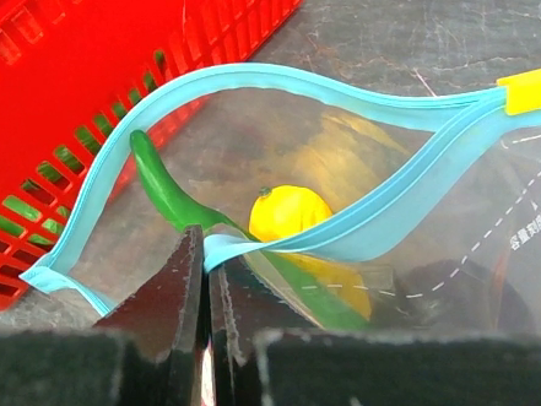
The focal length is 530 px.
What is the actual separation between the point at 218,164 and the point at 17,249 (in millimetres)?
165

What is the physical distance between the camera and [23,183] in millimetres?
303

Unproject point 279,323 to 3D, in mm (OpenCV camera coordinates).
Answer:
(1, 19, 84)

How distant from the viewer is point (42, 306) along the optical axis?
394mm

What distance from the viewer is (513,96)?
0.482 feet

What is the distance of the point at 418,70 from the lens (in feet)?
1.436

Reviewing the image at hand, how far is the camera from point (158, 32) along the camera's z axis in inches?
12.53

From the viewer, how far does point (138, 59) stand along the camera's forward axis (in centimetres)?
31.7

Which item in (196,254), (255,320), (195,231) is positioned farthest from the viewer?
(195,231)

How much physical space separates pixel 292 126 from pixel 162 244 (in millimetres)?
141

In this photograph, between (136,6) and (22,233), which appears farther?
(22,233)

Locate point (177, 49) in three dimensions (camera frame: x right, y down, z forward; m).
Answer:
(-0.063, -0.103, 0.347)

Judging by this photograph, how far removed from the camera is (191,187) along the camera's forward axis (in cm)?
41.9

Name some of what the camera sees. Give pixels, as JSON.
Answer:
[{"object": "bag", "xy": [480, 236]}]

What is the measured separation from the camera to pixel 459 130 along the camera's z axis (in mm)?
153

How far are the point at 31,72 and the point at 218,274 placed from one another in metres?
0.197

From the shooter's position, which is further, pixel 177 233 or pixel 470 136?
pixel 177 233

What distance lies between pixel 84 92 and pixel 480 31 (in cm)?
32.5
